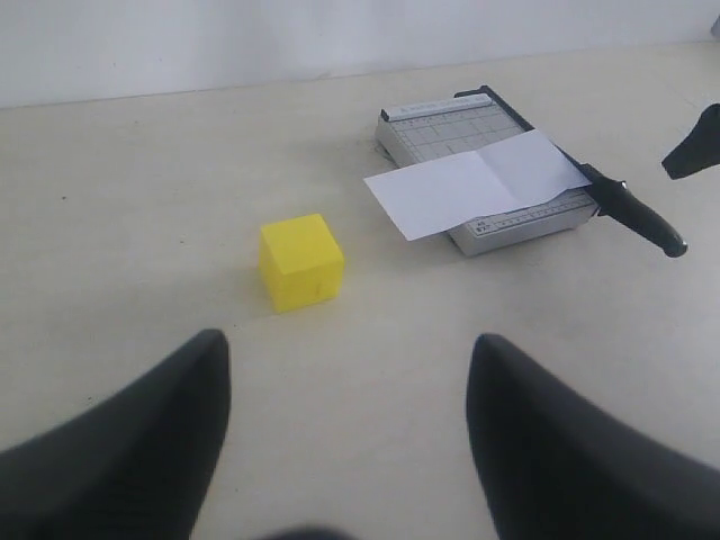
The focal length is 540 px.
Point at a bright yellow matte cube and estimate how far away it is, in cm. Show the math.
Position in the image: (300, 255)
Opposite edges: (290, 219), (312, 303)
Size in the image = sqrt((312 - 290)**2 + (303 - 219)**2) = 87 px
Real size ~ 8.3 cm
Depth = focal length * real size / size in the image = 540 * 8.3 / 87 = 51.5 cm
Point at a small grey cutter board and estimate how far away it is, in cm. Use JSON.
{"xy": [421, 132], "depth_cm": 67.4}
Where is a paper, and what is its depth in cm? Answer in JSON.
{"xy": [515, 173], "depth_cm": 64.7}
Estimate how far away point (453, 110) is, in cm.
71.5
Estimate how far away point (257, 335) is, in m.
0.492
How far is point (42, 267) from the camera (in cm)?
50.6
